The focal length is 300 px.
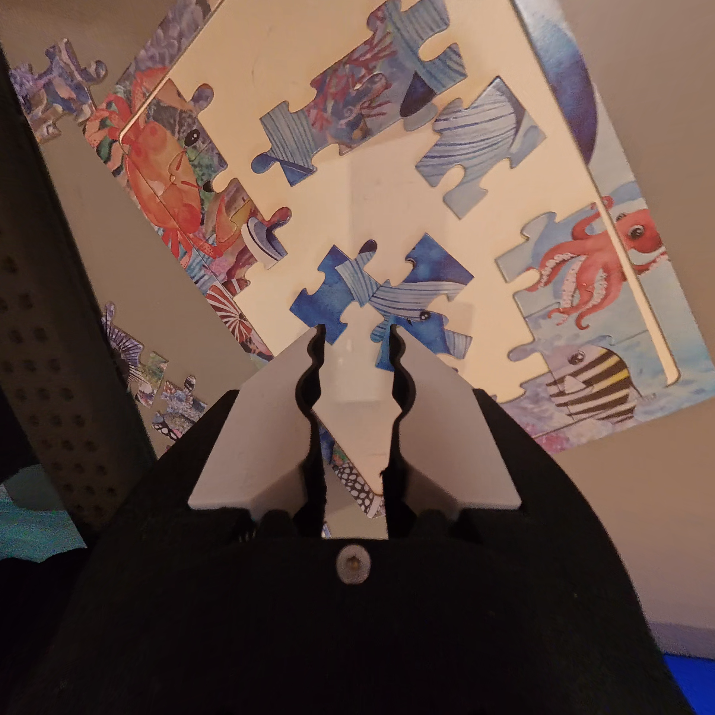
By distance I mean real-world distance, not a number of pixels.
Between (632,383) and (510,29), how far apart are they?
175 millimetres

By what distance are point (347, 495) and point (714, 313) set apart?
22.9 centimetres

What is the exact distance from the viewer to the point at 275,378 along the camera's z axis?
9.7 centimetres

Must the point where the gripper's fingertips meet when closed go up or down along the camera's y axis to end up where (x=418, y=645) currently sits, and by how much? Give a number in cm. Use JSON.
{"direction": "down", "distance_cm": 5.5}

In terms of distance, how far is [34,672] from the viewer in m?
0.193

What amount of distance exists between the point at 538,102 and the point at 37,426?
14.80 inches

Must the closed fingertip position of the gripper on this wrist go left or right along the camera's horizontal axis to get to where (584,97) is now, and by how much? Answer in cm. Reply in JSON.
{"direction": "right", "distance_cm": 9.6}

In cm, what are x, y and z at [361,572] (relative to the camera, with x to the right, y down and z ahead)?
(0.1, 3.7, 5.2)

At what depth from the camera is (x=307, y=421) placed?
0.081 metres

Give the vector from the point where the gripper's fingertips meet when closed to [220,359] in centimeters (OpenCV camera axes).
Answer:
(-9.3, 1.6, 5.1)

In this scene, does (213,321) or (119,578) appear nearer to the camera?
(119,578)

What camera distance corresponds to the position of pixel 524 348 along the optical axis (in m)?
0.164

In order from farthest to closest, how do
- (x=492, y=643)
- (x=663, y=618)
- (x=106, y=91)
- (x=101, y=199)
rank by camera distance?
1. (x=663, y=618)
2. (x=101, y=199)
3. (x=106, y=91)
4. (x=492, y=643)

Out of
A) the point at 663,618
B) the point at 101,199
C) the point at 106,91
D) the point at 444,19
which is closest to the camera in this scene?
the point at 444,19

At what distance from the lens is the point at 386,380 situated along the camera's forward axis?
0.186 metres

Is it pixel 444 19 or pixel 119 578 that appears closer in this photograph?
pixel 119 578

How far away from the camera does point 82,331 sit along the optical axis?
20.1 centimetres

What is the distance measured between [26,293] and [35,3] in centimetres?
15.2

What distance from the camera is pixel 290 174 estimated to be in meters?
0.159

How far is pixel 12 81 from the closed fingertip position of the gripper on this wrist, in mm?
241

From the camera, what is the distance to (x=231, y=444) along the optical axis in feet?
0.245

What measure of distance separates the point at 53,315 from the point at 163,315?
6.5 cm

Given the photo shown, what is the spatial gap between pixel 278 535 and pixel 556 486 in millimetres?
60

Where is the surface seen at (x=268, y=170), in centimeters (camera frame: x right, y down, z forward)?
(-4.7, -10.0, 16.0)

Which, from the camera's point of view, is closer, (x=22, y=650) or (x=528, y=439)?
(x=528, y=439)

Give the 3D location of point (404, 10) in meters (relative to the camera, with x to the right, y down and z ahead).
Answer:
(0.020, -0.149, 0.129)

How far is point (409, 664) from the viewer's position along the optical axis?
0.130 feet
